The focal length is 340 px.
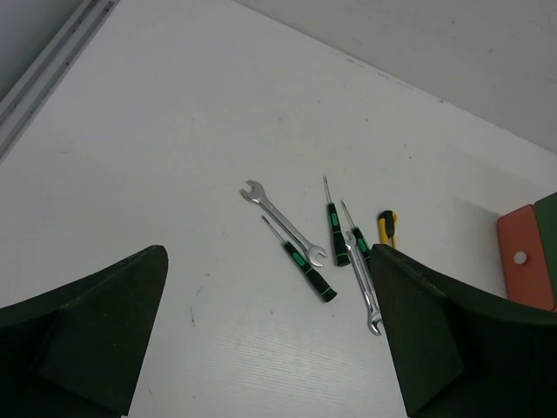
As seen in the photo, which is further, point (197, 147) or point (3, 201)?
point (197, 147)

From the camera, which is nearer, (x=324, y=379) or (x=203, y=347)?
(x=203, y=347)

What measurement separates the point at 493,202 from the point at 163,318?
24.64 inches

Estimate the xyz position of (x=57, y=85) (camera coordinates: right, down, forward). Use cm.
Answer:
(-29.4, -16.9, 44.3)

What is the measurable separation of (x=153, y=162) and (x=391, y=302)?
395mm

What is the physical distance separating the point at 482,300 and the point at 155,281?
0.114m

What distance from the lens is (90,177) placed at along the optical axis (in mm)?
409

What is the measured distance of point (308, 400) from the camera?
15.50 inches

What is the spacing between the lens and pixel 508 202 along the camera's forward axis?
672 mm

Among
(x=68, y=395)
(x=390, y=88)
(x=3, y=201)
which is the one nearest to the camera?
(x=68, y=395)

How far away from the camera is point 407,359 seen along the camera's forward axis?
10.8 centimetres

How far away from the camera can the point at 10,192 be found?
0.372 metres

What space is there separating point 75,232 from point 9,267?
6.8 centimetres

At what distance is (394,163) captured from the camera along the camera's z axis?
0.601 metres

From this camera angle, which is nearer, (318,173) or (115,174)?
(115,174)

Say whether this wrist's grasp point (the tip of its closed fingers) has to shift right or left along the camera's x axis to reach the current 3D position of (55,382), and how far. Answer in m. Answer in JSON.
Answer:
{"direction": "left", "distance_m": 0.046}

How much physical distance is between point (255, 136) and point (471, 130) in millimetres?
501

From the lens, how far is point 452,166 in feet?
2.147

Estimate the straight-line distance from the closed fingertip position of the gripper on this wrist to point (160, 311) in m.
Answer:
0.277

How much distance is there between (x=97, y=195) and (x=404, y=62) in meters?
0.616

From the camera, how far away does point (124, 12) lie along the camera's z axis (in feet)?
1.730

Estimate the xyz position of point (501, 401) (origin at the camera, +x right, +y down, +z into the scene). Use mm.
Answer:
(44, 37, 66)

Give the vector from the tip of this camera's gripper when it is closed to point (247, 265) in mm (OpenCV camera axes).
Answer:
(-36, 49, 284)

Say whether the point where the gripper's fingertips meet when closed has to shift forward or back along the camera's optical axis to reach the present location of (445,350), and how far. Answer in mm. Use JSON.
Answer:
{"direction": "back", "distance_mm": 66}

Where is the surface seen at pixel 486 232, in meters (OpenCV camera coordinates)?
(0.373, 0.035, 0.612)

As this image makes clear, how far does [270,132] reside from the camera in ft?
1.742

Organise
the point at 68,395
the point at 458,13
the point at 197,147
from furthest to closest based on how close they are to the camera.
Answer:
the point at 458,13 > the point at 197,147 > the point at 68,395
